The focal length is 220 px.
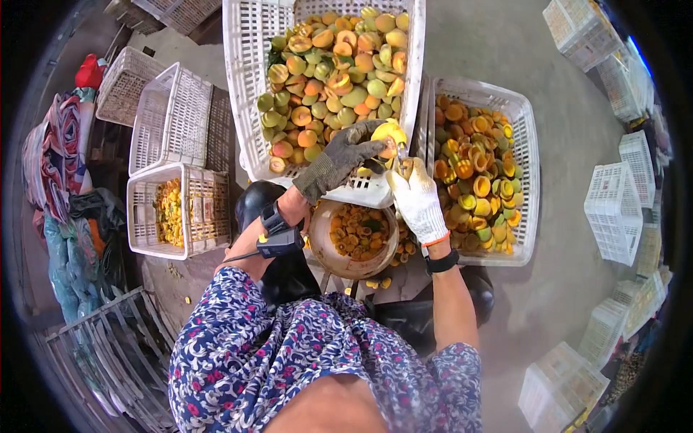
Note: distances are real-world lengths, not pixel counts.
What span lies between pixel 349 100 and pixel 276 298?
0.505 metres

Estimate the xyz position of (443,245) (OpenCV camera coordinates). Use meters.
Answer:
(0.161, 0.047, 0.316)

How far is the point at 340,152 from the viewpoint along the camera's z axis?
1.067ft

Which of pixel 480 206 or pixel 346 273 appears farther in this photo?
pixel 346 273

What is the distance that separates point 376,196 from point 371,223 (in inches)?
12.13

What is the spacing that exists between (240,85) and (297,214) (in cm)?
31.5

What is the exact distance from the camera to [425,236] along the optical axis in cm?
32.2

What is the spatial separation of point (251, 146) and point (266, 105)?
4.34 inches

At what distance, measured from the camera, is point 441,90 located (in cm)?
59.5

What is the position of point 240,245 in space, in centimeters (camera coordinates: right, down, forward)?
(-16.6, 5.2, 34.4)

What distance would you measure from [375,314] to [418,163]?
35.3 centimetres

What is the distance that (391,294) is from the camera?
0.855m

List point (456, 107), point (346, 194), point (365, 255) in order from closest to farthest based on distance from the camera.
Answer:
point (346, 194) → point (456, 107) → point (365, 255)

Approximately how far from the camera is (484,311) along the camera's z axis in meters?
0.336

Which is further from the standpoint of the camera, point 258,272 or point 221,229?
point 221,229

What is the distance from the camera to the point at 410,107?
0.329 m

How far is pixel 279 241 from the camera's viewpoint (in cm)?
31.0

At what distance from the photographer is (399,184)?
33.2 cm

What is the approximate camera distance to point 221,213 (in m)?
0.918

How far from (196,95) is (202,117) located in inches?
5.33

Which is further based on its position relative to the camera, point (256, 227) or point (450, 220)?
point (450, 220)

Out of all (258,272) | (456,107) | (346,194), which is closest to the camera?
(258,272)

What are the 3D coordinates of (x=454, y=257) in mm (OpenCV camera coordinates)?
(185, 69, 319)
